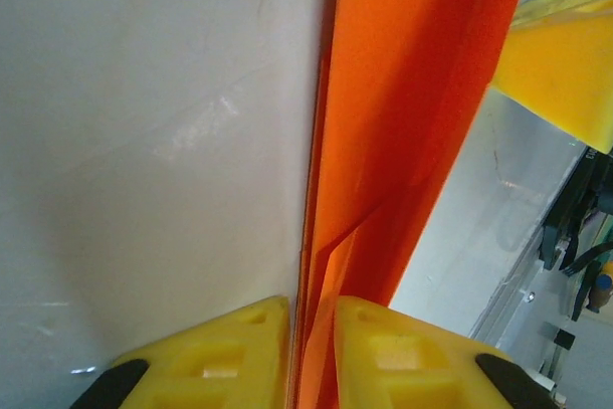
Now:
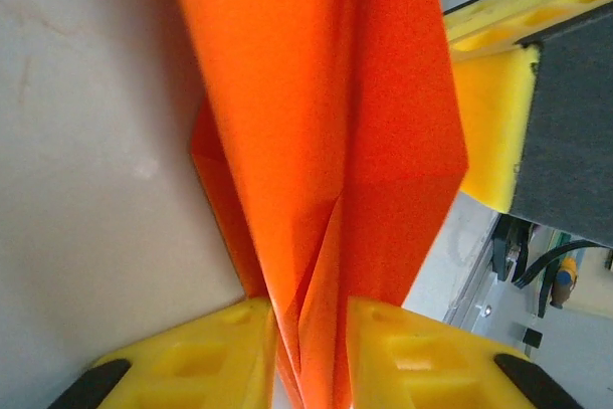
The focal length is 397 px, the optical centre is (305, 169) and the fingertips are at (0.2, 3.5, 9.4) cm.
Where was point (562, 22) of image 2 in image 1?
out of view
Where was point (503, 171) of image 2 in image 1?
[611, 114]
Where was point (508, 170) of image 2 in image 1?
out of view
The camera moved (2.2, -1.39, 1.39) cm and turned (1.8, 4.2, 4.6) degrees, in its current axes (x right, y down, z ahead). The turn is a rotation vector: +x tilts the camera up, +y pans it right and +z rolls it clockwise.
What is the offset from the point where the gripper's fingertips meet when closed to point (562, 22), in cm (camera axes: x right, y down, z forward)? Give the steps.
Match in image 1: out of view, so can't triangulate
Depth ≈ 7.4 cm
Right of the camera = (x - centre x) · depth / focal length = (562 - 305) · 7.4 / 397 = 4.8 cm
Down from the camera = (y - centre y) · depth / focal length = (22 - 169) · 7.4 / 397 = -2.7 cm
Offset = (right, down, depth) - fingertips = (4.8, -2.7, 7.4) - (0.2, 3.5, 9.4) = (4.6, -6.2, -2.0) cm
If I closed now, would that point be between the fingertips? no
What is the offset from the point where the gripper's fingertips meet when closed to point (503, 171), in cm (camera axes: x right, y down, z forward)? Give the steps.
Match in image 1: (611, 114)
Lens distortion: small
Corrected for the turn = (611, 114) rotated by (-1.8, -4.2, -4.6) degrees = (561, 107)
Parallax in y = 107 - 171 = -64 px
Pixels from centre = 107 - 169 = -62 px
Depth = (focal length · move down - pixels from centre · move ahead) / parallax = (397 · (-1.39) - (-62) · 1.39) / (-64) = (-551.83 - (-86.18)) / (-64) = -465.65 / (-64) = 7.3 cm
Right of the camera = (x - centre x) · depth / focal length = (503 - 305) · 7.3 / 397 = 3.6 cm
Down from the camera = (y - centre y) · depth / focal length = (171 - 169) · 7.3 / 397 = 0.0 cm
Offset = (right, down, depth) - fingertips = (3.6, 0.0, 7.3) - (0.2, 3.5, 9.4) = (3.4, -3.5, -2.1) cm
If I closed now, would that point be between the fingertips? no
